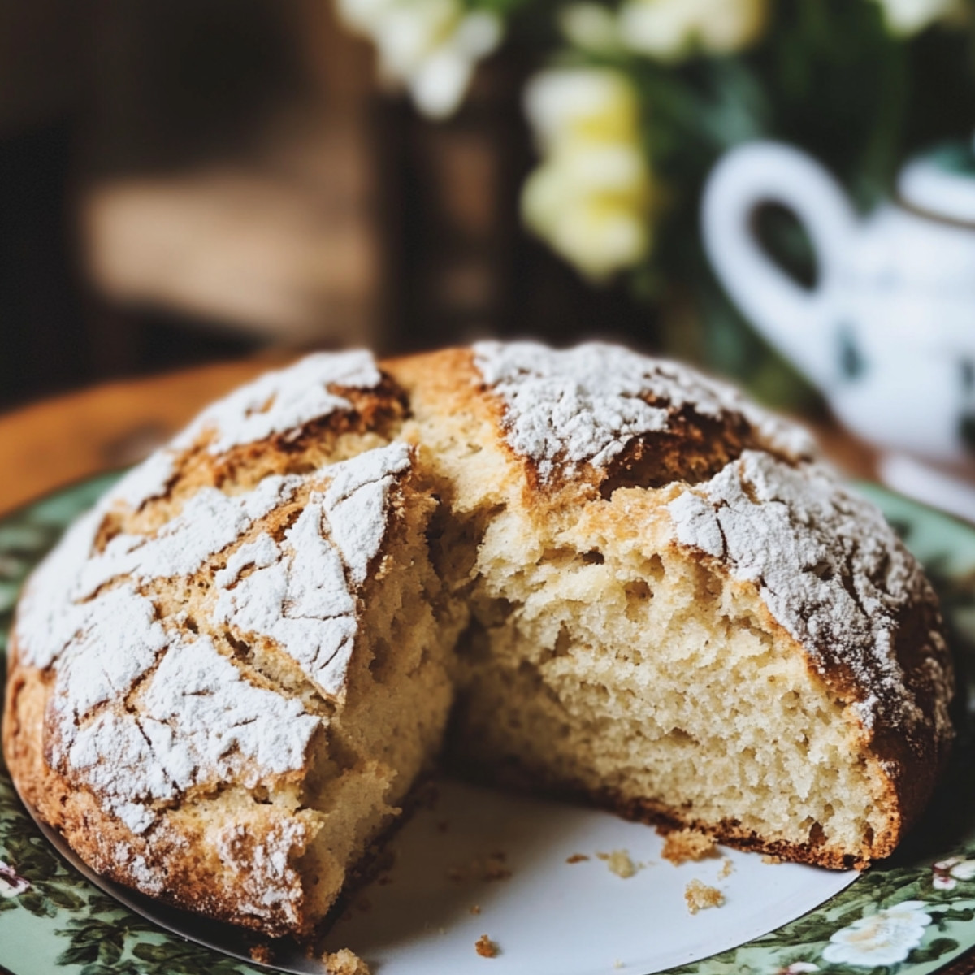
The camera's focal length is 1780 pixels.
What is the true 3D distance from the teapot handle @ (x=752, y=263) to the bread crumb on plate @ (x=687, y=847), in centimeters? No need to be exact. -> 21 centimeters or so.
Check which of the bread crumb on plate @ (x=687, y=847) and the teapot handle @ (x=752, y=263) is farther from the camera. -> The teapot handle is farther.
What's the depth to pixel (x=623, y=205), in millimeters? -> It's roughly 597 millimeters from the lens.
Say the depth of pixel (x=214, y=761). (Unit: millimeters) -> That's 376 millimeters.
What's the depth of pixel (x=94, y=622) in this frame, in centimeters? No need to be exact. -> Roughly 40 centimeters.
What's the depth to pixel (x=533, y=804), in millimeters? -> It's roughly 429 millimeters from the lens.
